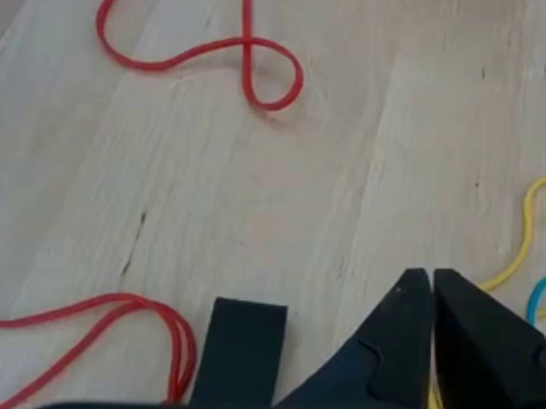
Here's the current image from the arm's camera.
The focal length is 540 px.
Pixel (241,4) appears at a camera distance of 213 mm.
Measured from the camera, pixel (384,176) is 181 mm away.
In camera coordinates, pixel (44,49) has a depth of 209 mm.
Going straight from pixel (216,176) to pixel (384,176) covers 56 mm.
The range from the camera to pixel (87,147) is 192 mm.
